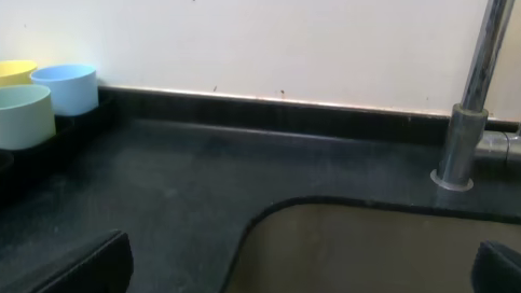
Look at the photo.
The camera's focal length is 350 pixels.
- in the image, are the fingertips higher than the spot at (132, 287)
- Yes
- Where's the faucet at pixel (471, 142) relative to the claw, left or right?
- Right
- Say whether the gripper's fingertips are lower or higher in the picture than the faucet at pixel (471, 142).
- Lower
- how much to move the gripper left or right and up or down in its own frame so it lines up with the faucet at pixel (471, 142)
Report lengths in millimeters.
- 170 mm right / 110 mm down
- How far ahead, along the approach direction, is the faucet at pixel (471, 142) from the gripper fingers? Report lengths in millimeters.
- Around 252 mm
